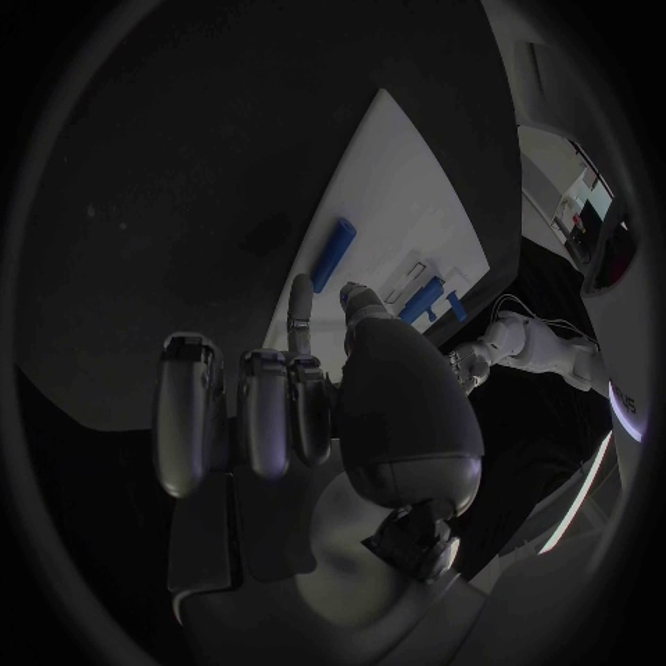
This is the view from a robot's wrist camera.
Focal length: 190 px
Work out how far point (372, 140) is from the camera's viewpoint. Round it. Write numbers in words.
Answer: Nine centimetres
nearer the camera? point (260, 300) or point (468, 257)
Answer: Point (260, 300)
Guess how far the bar at pixel (330, 254) is from the lens. Round it. Write numbers in words.
Answer: Twelve centimetres
What depth does the camera see point (401, 278) at? Round it. Write numbers in words.
Answer: Nineteen centimetres
Tell me which of point (304, 174) and point (447, 190) sits nearer to the lens.
Answer: Point (304, 174)
What's the camera depth reading for point (315, 217)? Round it. Write numbers in words.
Answer: Twelve centimetres
distance the bar at pixel (330, 254) and point (401, 278)
Round it. Write numbers in words.
Answer: Ten centimetres
What's the distance between point (447, 190) and point (260, 300)? Round it. Write numbers in words.
Answer: Nineteen centimetres
